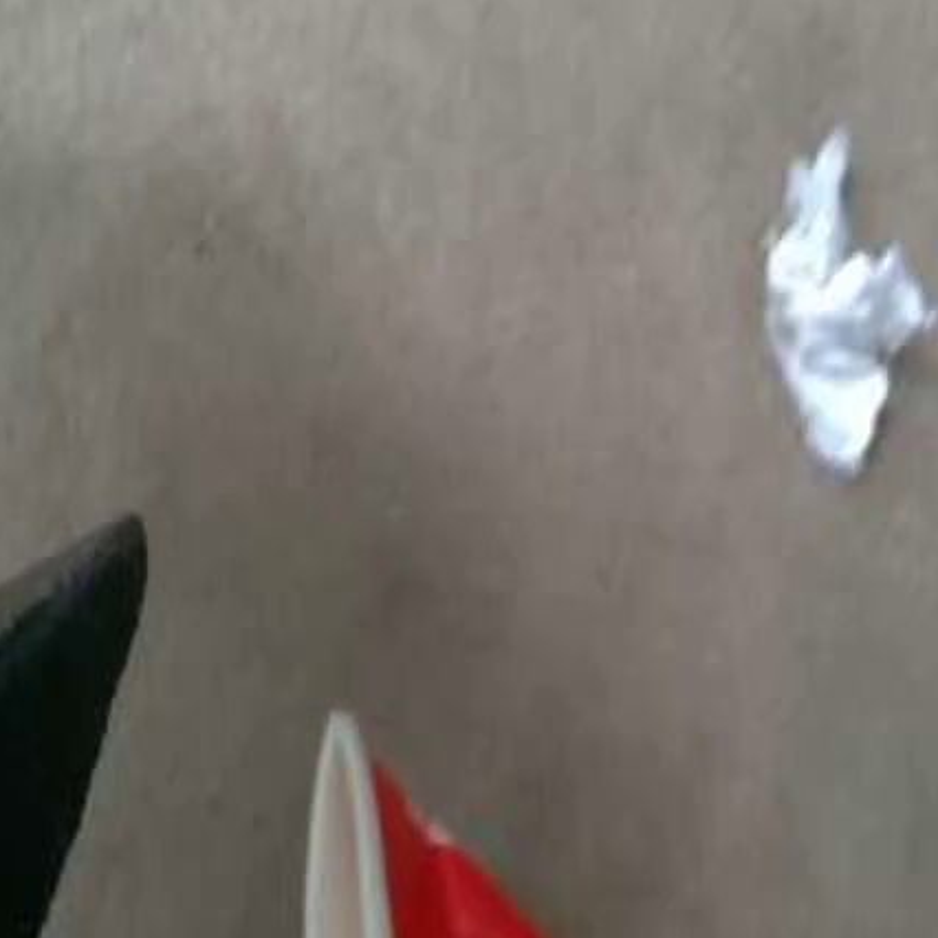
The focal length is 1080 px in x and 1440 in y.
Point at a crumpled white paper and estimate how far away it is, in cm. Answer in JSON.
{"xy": [840, 311], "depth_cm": 33.4}
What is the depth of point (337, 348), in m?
0.346
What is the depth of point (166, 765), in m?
0.309
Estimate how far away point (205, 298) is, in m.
0.354
